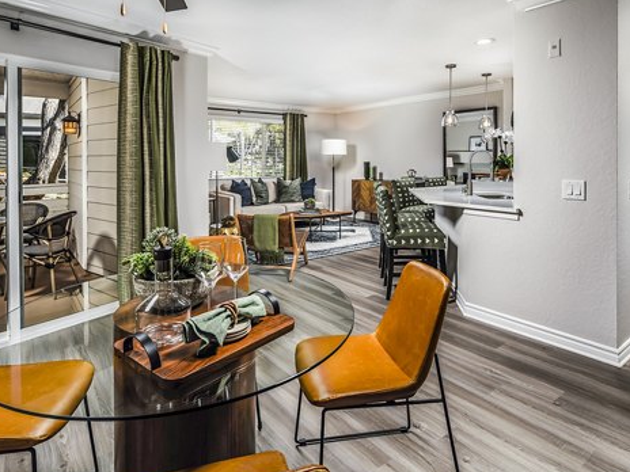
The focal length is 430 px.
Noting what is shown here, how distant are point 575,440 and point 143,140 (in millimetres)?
3524

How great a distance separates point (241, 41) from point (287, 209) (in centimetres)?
389

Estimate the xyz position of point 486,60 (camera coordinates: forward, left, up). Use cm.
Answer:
(507, -201, 206)

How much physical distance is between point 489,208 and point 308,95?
16.6 ft

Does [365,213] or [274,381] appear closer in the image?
[274,381]

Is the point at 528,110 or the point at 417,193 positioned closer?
the point at 528,110

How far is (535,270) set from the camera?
3.05 m

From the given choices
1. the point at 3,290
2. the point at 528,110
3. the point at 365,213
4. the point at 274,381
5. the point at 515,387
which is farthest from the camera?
the point at 365,213

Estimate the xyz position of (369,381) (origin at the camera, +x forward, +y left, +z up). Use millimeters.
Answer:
(1549, -197, -527)

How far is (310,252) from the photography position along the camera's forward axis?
19.9 ft

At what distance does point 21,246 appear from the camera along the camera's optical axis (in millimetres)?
3101

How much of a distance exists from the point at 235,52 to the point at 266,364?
393cm

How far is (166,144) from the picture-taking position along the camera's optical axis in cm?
373

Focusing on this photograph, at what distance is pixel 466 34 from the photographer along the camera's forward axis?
13.3 feet

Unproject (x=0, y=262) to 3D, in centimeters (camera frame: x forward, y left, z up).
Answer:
(367, 276, -23)

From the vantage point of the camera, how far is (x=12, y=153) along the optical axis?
298 centimetres

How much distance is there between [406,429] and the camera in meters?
2.03

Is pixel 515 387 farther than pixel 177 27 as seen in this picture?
No

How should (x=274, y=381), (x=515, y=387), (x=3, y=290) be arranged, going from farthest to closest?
(x=3, y=290), (x=515, y=387), (x=274, y=381)

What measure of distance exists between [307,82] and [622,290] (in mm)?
4890

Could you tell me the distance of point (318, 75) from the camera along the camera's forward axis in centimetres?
584

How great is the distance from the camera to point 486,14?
3.49m

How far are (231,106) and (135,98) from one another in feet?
16.0
